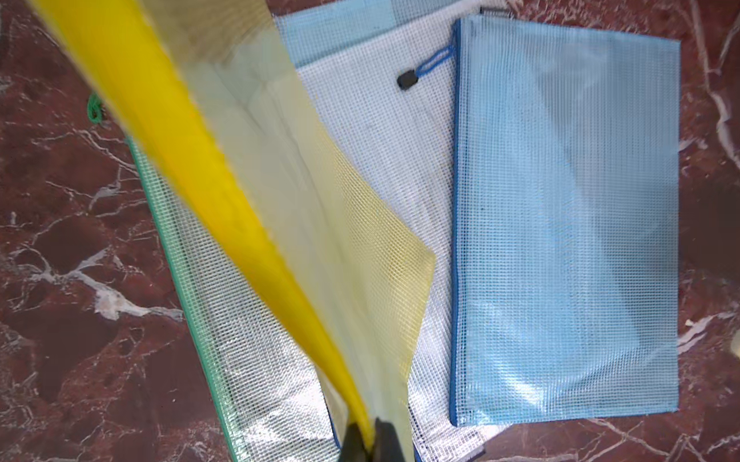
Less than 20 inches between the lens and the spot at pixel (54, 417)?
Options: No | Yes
Yes
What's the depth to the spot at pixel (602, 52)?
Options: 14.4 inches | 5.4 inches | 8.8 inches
14.4 inches
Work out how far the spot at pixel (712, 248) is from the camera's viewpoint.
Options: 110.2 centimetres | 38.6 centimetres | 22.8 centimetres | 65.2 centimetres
38.6 centimetres
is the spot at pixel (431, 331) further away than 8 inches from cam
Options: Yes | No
Yes
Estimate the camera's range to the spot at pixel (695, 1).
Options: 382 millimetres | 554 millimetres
382 millimetres
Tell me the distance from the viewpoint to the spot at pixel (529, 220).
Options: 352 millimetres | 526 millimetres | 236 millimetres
352 millimetres
